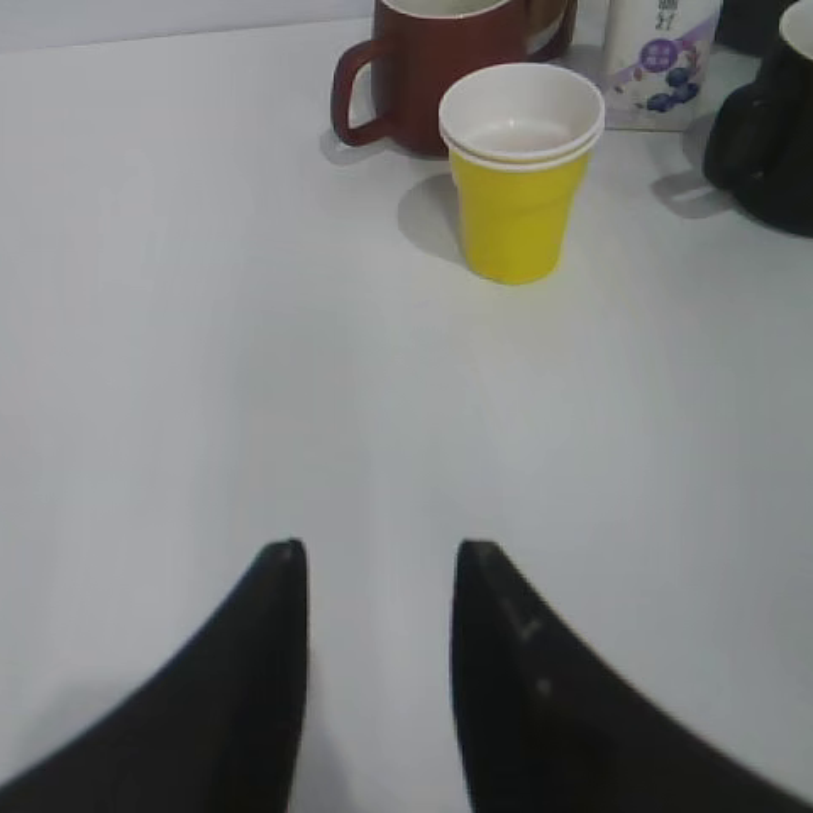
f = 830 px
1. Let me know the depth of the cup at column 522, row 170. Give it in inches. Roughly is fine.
14 inches
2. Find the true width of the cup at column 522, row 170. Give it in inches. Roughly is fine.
2 inches
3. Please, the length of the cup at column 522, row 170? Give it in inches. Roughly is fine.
4 inches
